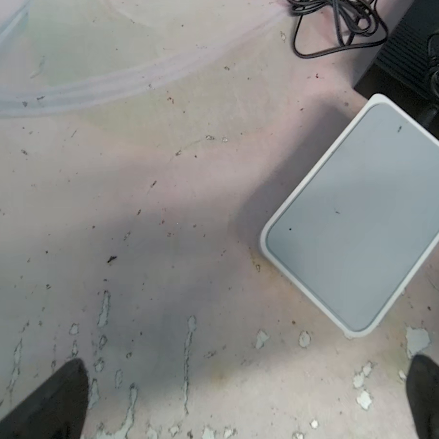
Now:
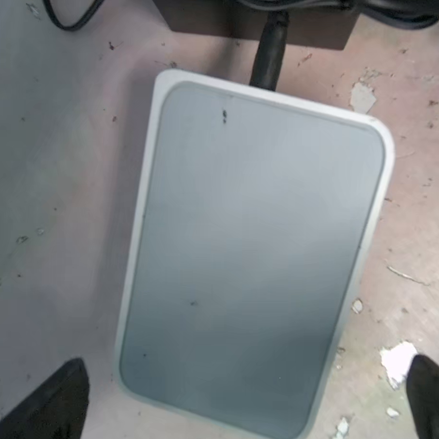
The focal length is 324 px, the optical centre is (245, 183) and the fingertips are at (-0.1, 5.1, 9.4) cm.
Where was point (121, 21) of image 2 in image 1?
[326, 69]
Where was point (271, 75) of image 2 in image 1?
[422, 127]
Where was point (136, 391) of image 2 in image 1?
[271, 250]
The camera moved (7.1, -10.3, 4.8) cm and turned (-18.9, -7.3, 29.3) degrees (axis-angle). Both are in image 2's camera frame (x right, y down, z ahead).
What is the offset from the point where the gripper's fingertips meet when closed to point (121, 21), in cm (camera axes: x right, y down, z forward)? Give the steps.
Same point in image 1: (326, 69)
Lens distortion: small
Corrected for the turn = (326, 69) rotated by (18.9, 7.3, -29.3) degrees = (277, -122)
Shift in x = 277 - 121 = 156 px
Pixels from centre = 277 - 245 = 32 px
Depth = (focal length * move right - pixels from centre * move ahead) / shift = (324 * 7.1 - 32 * 4.8) / 156 = (2300.4 - 153.6) / 156 = 2146.8 / 156 = 13.8 cm
Right of the camera: about -5.3 cm
Down from the camera: about -6.4 cm
From the fingertips = (right, down, depth) - fingertips = (-5.3, -6.4, 13.8) - (-0.1, 5.1, 9.4) = (-5.2, -11.5, 4.4) cm
Would the fingertips close on that exact spot? no
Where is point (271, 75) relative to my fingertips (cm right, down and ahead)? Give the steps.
Same point in image 1: (422, 127)
Lens distortion: small
Corrected for the turn = (422, 127) rotated by (18.9, 7.3, -29.3) degrees = (421, -121)
Shift in y = -121 - 75 = -196 px
Pixels from centre = -121 - 183 = -304 px
Depth = (focal length * move down - pixels from centre * move ahead) / shift = (324 * (-10.3) - (-304) * 4.8) / (-196) = (-3337.2 - (-1459.2)) / (-196) = -1878 / (-196) = 9.6 cm
Right of the camera: about 0.8 cm
Down from the camera: about -3.0 cm
From the fingertips = (right, down, depth) - fingertips = (0.8, -3.0, 9.6) - (-0.1, 5.1, 9.4) = (0.9, -8.1, 0.2) cm
Would the fingertips close on that exact spot? no
